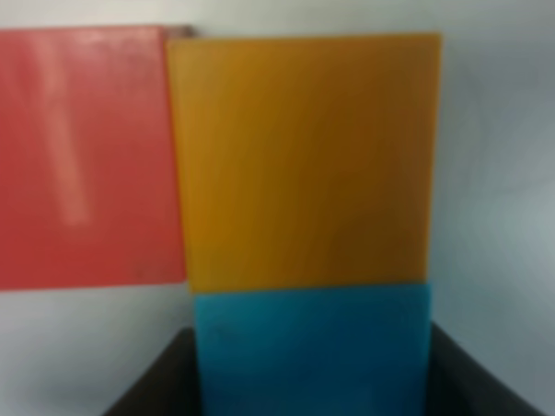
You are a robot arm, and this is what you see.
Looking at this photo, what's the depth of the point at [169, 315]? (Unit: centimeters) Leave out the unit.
13.1
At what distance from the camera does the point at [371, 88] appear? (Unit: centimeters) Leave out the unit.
8.5
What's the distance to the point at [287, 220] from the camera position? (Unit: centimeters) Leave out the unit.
9.1
